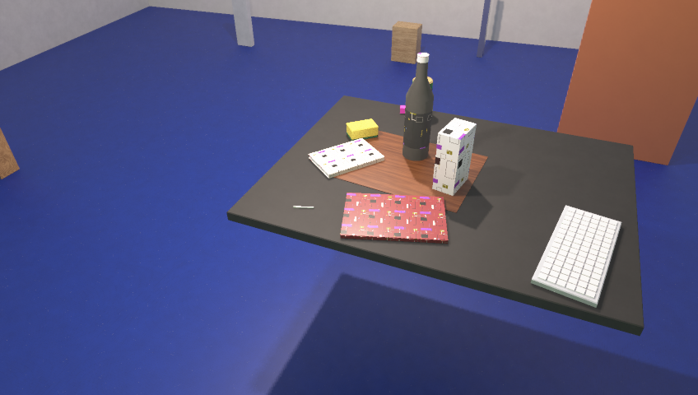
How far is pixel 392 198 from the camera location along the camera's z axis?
4.225 feet

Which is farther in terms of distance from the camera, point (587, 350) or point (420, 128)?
point (587, 350)

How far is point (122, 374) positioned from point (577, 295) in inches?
57.93

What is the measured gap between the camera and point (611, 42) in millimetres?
2500

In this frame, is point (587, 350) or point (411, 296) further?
point (411, 296)

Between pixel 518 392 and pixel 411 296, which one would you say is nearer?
pixel 518 392

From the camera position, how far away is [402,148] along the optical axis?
1.467 meters

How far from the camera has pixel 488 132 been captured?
1.583 m

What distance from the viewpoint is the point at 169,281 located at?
2.059 metres

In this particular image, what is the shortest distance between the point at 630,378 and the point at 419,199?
1045mm

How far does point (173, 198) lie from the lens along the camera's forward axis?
2.524 metres

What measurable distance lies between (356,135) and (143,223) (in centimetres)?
133.2

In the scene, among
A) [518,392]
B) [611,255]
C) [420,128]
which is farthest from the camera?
[518,392]

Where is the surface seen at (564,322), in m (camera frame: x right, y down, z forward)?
(0.802, 0.465, 1.872)

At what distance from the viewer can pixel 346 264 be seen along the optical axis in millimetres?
2131

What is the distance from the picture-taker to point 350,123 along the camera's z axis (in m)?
1.558

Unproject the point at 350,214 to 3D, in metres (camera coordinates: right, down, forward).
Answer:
(0.003, 0.042, 1.237)

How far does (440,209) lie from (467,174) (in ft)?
0.563

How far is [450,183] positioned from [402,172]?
0.529ft

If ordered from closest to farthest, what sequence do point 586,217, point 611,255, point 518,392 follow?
1. point 611,255
2. point 586,217
3. point 518,392

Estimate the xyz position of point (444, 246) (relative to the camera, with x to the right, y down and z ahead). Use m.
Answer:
(0.221, 0.113, 1.156)

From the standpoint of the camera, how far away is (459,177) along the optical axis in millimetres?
1306

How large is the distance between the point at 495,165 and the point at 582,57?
1.541 meters
